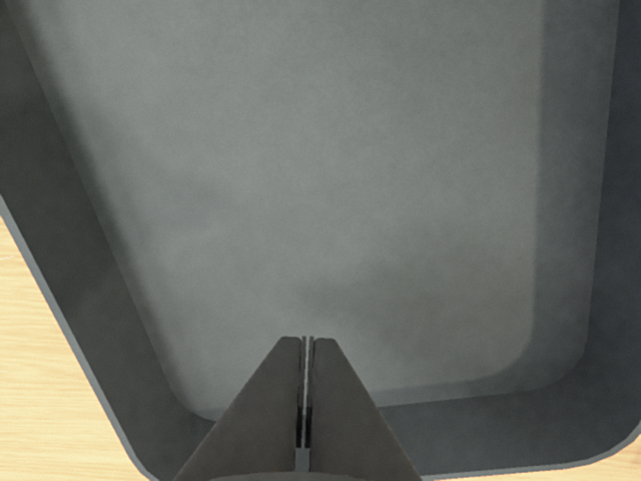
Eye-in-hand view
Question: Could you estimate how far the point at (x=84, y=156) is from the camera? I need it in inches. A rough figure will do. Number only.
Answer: 6

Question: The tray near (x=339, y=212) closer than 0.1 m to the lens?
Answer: No

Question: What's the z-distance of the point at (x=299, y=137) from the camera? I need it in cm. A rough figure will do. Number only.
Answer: 15

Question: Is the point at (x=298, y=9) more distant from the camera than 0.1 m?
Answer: Yes

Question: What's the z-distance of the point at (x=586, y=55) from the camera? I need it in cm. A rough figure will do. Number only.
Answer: 14

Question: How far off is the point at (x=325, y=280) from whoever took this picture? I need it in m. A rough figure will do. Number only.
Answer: 0.18

